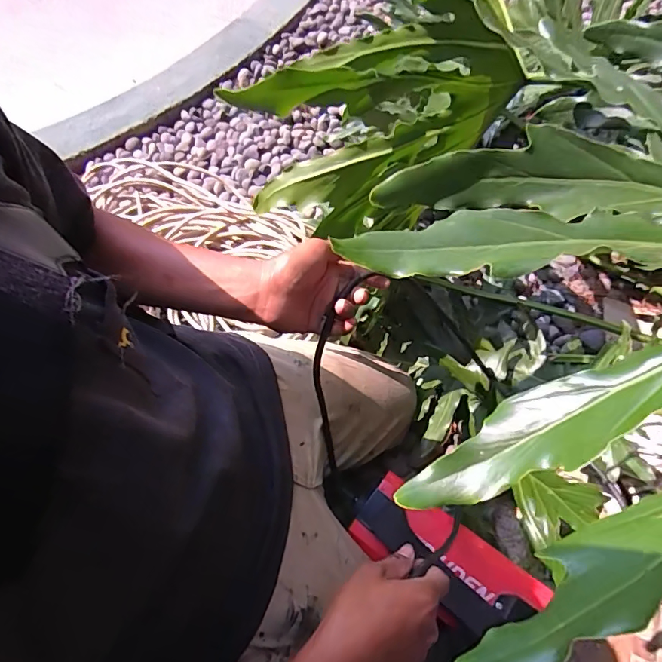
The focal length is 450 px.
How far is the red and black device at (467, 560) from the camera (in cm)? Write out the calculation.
Edges: (358, 500), (522, 619)
Real size ≈ 25.8 cm
Apparent size = √((522 - 358)² + (619 - 500)²) = 203 px
Distance = focal length · real size / apparent size = 450 · 25.8 / 203 = 57.2 cm
